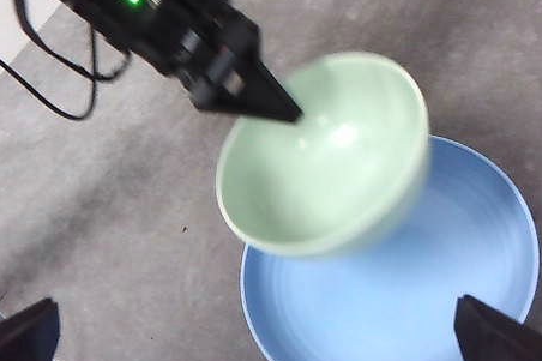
Does the green bowl @ 320,185 lie within 40 cm of the gripper's fingertips in a direct line? Reply YES or NO. YES.
Down or up in the picture: which way must the green bowl @ 320,185 go to end up at the blue plate @ 355,326? Down.
What's the sideways direction that gets the gripper in line with the blue plate @ 355,326? Right.
